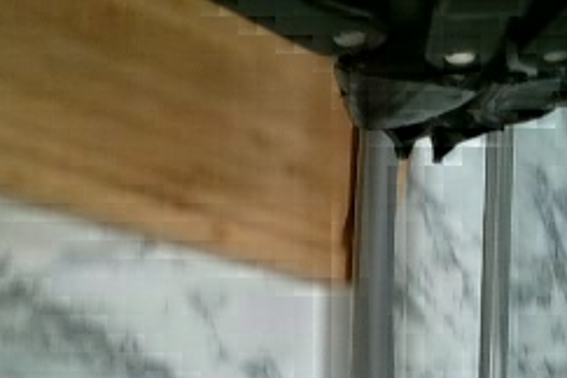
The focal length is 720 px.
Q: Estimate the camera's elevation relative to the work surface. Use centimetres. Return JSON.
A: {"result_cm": 26.8}
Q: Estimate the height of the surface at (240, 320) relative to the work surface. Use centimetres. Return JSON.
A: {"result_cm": 0.0}
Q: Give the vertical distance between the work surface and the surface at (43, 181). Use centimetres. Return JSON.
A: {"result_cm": 1.5}
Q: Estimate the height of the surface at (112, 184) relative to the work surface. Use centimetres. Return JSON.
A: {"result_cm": 1.6}
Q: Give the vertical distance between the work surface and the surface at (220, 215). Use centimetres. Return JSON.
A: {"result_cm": 1.6}
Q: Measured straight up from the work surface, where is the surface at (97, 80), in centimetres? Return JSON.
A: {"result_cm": 1.6}
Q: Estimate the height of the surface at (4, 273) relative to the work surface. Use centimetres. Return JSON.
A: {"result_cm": 0.0}
